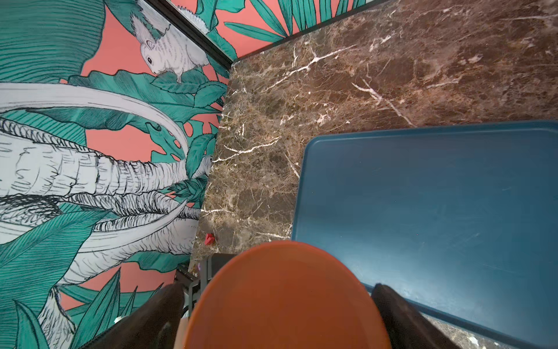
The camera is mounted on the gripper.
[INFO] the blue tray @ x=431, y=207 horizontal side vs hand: right
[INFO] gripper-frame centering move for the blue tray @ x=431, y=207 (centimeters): 24.3 right, 8.7 down
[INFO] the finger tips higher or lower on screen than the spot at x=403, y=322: higher
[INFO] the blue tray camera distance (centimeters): 30.8
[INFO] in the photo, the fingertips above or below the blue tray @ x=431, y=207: below
